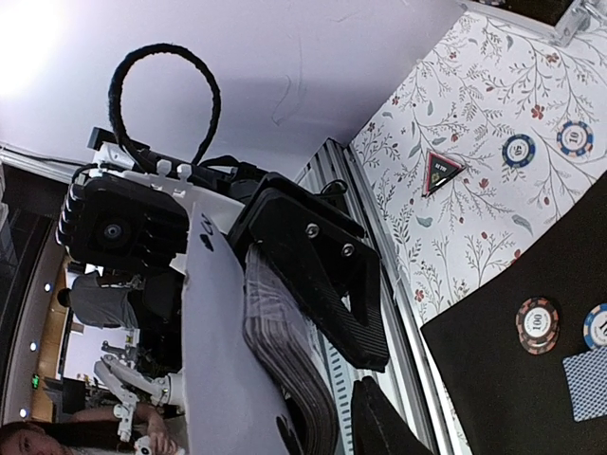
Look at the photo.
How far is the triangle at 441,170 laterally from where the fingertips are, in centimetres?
right 16.8
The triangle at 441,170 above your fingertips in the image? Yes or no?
yes
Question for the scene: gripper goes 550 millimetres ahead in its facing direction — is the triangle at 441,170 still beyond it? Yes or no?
no
